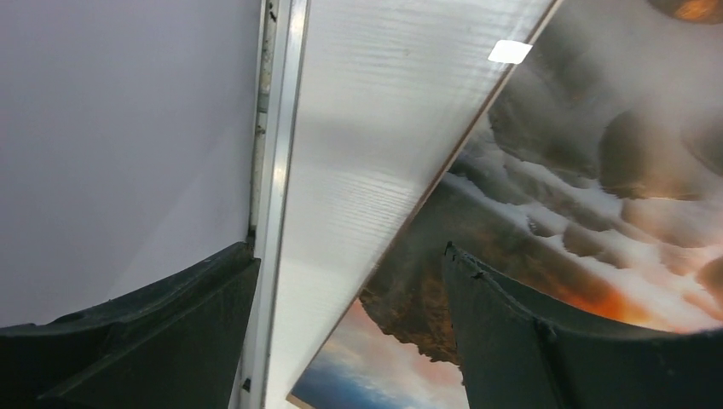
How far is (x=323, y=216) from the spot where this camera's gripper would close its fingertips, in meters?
0.08

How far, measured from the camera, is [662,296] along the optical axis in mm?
199

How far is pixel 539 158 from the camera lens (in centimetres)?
18.6

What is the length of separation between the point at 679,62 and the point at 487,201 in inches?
3.97

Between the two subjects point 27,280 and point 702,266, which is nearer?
point 27,280

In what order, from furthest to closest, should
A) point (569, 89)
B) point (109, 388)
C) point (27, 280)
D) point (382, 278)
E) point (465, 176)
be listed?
1. point (382, 278)
2. point (465, 176)
3. point (569, 89)
4. point (27, 280)
5. point (109, 388)

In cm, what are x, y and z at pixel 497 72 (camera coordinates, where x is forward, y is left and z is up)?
(17.6, -6.6, 6.6)

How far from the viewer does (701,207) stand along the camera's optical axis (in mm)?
179

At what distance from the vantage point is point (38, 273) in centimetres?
12.9

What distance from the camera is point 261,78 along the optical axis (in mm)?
246

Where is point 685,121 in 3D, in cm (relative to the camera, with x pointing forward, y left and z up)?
(16.7, -14.9, 4.0)

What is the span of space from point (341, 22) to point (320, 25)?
0.037ft

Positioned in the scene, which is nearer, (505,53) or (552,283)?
(505,53)

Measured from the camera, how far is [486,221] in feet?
0.67

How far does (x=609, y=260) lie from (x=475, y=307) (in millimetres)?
139

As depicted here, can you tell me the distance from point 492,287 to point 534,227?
0.398ft

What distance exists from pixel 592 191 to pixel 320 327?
18.8 centimetres

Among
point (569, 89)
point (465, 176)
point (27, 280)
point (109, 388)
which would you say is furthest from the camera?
point (465, 176)

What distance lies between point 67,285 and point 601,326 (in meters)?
0.17

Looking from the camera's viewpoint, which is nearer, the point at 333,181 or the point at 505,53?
the point at 505,53

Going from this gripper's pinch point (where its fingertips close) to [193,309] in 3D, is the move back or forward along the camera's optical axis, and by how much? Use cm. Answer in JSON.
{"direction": "back", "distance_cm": 5.5}

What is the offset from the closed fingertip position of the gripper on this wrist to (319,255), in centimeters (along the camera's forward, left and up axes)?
(8.8, 2.1, -1.3)

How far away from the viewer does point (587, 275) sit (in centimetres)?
20.4

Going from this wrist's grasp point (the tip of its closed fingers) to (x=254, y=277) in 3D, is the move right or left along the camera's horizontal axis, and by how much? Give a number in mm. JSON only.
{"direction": "left", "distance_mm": 36}

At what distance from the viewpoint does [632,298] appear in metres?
0.20

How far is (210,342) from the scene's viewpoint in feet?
0.34

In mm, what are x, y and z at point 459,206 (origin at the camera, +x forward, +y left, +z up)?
(205, -56, 1)
